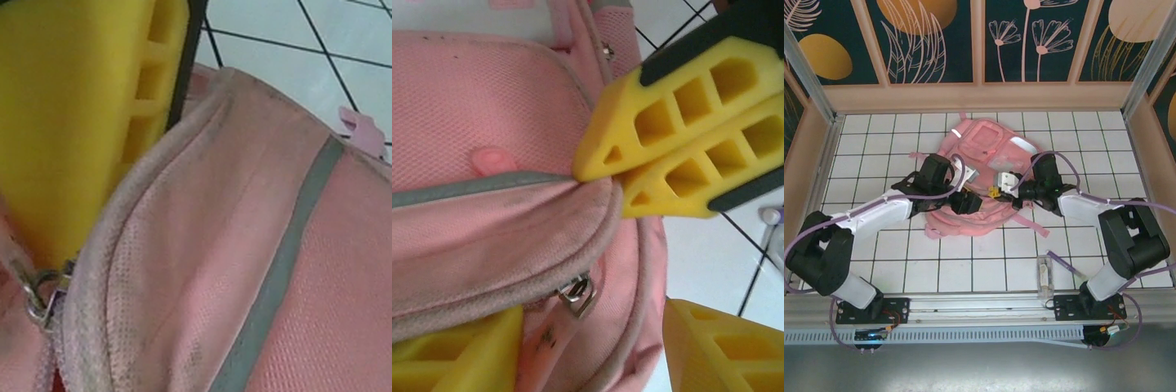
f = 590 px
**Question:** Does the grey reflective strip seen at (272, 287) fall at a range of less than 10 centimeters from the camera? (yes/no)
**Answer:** no

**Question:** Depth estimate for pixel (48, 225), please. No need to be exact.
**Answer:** About 12 centimeters from the camera.

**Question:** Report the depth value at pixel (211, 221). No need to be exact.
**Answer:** The depth is 14 centimeters.

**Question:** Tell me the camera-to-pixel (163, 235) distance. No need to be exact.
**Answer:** Maybe 12 centimeters.

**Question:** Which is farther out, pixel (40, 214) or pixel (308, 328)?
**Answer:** Pixel (308, 328), it's more distant.

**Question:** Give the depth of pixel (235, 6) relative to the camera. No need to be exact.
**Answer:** That's 49 centimeters.

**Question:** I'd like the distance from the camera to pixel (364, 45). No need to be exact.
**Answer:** 52 centimeters.

